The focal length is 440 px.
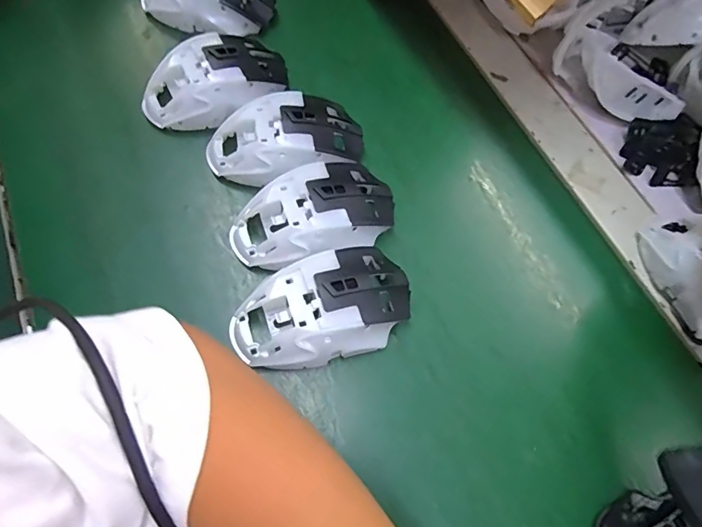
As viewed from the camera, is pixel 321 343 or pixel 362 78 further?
pixel 362 78

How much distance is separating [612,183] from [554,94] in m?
0.098

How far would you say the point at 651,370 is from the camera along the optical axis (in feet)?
1.030

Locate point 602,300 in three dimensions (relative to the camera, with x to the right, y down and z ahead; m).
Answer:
(0.190, 0.028, 0.335)

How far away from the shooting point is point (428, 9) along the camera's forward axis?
0.432 metres

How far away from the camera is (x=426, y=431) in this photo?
272mm

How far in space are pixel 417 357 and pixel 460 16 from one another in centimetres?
34.0

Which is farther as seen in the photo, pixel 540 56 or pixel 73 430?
pixel 540 56

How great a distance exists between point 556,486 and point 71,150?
0.416 meters

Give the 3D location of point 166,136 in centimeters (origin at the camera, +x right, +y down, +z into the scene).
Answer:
(-14.7, -10.0, 34.8)

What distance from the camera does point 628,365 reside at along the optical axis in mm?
319

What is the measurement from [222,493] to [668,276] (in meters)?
0.318

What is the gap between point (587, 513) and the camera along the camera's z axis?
259mm

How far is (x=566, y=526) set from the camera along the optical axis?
25.6 cm

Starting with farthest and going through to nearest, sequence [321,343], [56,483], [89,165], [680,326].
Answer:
[89,165]
[680,326]
[321,343]
[56,483]

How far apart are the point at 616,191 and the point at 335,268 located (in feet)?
0.815

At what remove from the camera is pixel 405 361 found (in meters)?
0.287

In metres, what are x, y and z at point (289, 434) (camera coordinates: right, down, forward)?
(-0.026, 0.072, 0.185)

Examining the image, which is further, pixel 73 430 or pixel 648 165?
pixel 648 165

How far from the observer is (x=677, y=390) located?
0.303 m

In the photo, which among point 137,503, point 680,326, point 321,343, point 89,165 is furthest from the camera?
point 89,165

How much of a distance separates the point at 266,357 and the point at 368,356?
65 mm

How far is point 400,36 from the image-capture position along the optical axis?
0.418 metres
